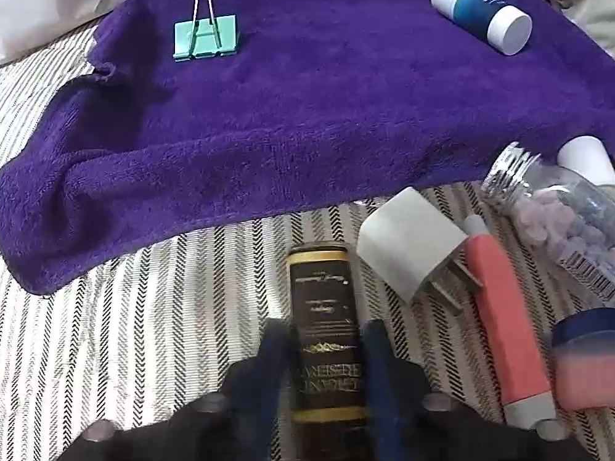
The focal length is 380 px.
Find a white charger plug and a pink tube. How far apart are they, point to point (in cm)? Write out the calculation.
White charger plug: pixel (407, 247), depth: about 12.0 cm
Pink tube: pixel (506, 330), depth: about 11.7 cm
Offset across the image: about 4.6 cm
Depth offset = 12.0 - 11.7 = 0.3 cm
Straight-line distance = sqrt(offset across the image^2 + depth offset^2) = sqrt(4.6^2 + 0.3^2) = 4.6 cm
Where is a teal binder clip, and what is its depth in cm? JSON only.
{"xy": [206, 36], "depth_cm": 21.0}
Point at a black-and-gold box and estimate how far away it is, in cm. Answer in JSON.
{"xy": [327, 299], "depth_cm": 12.4}
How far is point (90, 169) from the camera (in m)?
0.120
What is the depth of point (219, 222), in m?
0.151
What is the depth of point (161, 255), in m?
0.145
